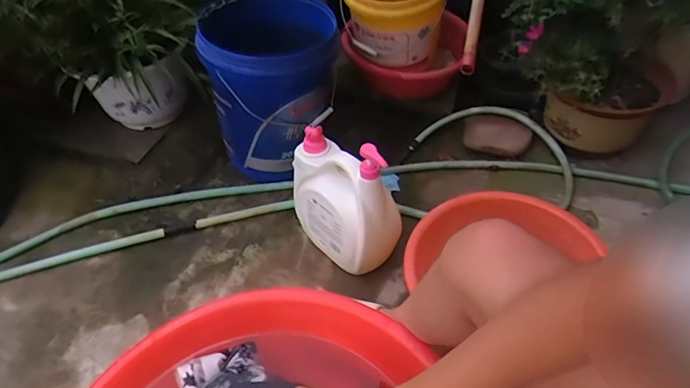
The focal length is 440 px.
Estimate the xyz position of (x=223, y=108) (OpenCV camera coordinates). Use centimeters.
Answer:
(-27.9, -19.6, 102.0)

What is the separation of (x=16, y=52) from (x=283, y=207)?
64.6cm

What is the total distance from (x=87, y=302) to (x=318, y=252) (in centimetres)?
48.9

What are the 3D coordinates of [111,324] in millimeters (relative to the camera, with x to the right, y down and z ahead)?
(-466, 262, 889)

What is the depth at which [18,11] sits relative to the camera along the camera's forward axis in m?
0.896

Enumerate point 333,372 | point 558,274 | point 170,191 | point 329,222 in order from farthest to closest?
point 170,191
point 329,222
point 333,372
point 558,274

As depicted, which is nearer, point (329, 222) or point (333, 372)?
point (333, 372)

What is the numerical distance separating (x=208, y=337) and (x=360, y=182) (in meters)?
0.362

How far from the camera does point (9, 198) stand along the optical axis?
109.0 centimetres

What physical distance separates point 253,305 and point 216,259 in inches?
12.67

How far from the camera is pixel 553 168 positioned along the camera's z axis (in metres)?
1.070

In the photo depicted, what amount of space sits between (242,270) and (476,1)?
821 millimetres

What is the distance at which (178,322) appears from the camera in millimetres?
688

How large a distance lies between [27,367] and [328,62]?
88.2cm

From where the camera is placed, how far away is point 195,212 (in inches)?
41.96

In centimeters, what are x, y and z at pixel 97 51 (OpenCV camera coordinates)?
(-53.9, -31.0, 96.6)

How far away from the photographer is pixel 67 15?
93.1 centimetres

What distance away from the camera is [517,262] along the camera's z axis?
1.281 ft

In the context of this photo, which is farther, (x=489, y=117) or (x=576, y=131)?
(x=489, y=117)

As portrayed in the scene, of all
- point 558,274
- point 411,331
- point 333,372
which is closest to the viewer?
point 558,274

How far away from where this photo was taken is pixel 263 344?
742 millimetres

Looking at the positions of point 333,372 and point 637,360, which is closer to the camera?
point 637,360

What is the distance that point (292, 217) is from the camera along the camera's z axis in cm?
105.5
